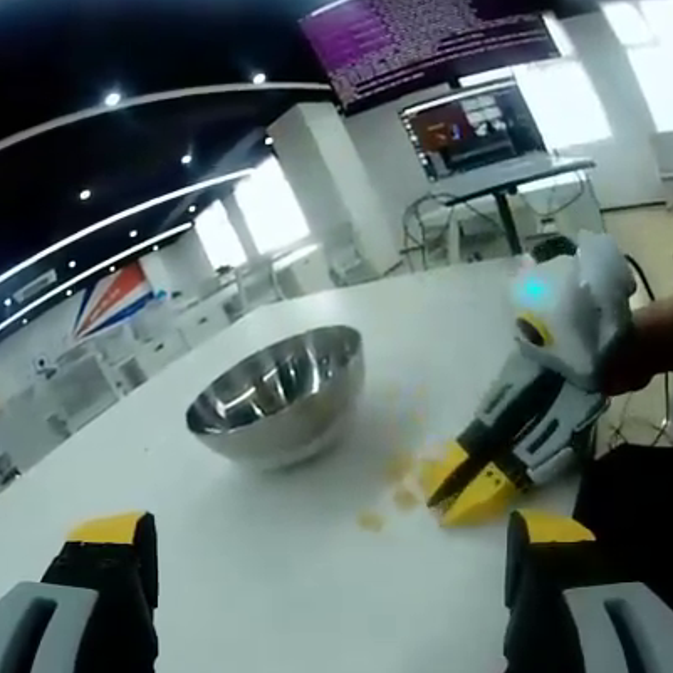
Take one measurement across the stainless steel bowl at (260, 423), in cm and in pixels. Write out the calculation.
Physical size ≈ 15.9 cm
Opposite edges: (204, 444), (364, 364)
Size in the image = √((364 - 204)² + (444 - 364)²) = 179 px
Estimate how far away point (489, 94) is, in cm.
68.7
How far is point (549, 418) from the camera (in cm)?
19.0
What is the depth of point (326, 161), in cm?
381.6
